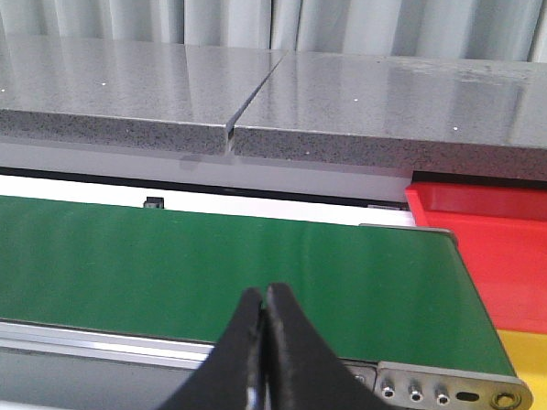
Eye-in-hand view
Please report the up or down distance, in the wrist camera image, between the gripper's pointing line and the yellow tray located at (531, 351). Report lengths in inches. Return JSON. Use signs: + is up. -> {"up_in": -5.7}
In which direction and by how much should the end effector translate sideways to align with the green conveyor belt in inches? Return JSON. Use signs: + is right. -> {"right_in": 3.3}
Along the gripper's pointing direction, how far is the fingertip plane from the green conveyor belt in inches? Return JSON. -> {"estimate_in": 6.3}
